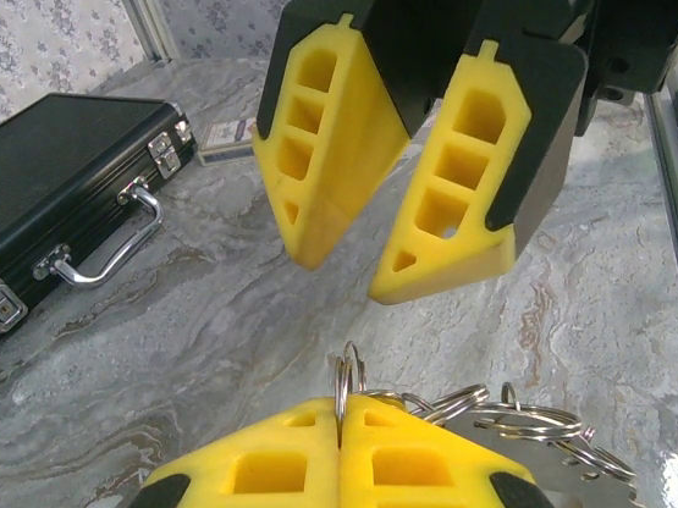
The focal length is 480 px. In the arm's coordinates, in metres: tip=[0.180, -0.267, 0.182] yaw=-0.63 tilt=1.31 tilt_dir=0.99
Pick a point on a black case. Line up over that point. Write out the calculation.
Black case: pixel (34, 188)
Spot straight below the gripper: below the picture
Gap right in the picture ≈ -0.270 m
Gap up in the picture ≈ 0.278 m
Picture right, in the arm's axes = (cos(yaw), sin(yaw)) = (cos(-0.63), sin(-0.63)) = (0.808, -0.589)
Picture up, in the arm's axes = (-sin(yaw), cos(yaw)) = (0.589, 0.808)
Move = gap right × picture right + gap up × picture up = -0.270 × (0.808, -0.589) + 0.278 × (0.589, 0.808) = (-0.054, 0.384) m
New position = tip + move = (0.180, -0.267) + (-0.054, 0.384) = (0.126, 0.117) m
Distance to move = √((-0.054)² + 0.384²) = 0.388 m
Lined up already (within 0.02 m)? 0.388 ≥ 0.02, so no
